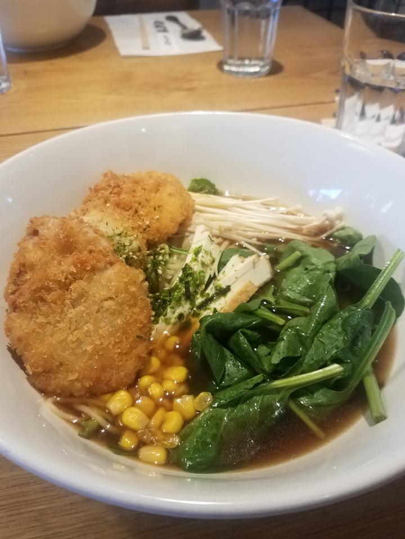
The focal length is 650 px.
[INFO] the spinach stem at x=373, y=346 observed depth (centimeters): 30
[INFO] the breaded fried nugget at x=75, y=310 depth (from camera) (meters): 0.30
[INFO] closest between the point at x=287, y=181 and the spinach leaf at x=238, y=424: spinach leaf at x=238, y=424
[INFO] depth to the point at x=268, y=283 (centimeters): 38
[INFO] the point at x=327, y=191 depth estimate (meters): 0.41
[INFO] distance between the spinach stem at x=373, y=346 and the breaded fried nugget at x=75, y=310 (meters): 0.14
